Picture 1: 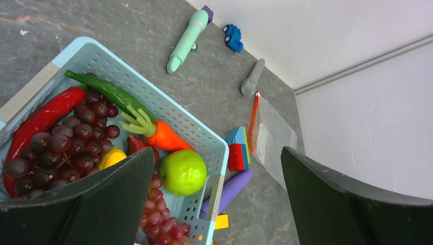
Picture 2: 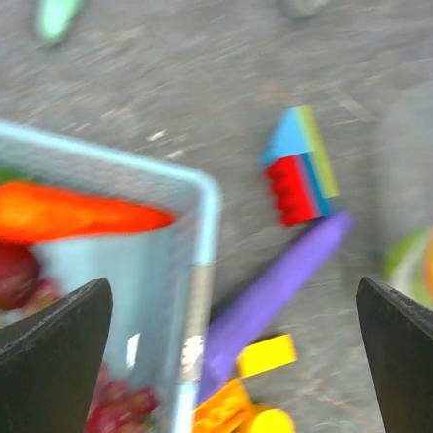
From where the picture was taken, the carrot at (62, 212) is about 29.5 centimeters away.
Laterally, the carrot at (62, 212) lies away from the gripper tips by 12.0 centimeters left.
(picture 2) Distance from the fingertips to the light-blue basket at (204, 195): 16.4 centimeters.
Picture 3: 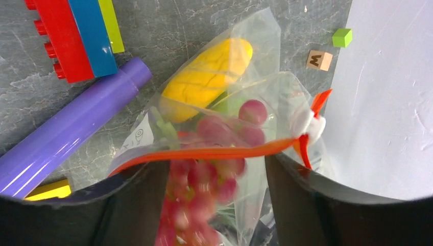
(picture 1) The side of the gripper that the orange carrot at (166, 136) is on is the left.
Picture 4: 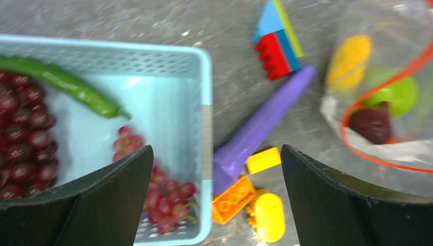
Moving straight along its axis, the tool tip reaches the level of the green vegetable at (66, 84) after 11.7 centimeters.
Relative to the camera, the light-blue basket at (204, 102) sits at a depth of 24.1 centimeters.
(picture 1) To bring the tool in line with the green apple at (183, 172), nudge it left.
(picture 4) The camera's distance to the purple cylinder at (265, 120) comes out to 30.5 centimeters.
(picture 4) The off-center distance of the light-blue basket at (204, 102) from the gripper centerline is 1.4 centimeters left.
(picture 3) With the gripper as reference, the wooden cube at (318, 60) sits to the right.
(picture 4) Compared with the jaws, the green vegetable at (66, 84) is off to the left.
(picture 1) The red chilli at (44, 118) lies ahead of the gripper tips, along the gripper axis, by 9.5 centimeters.
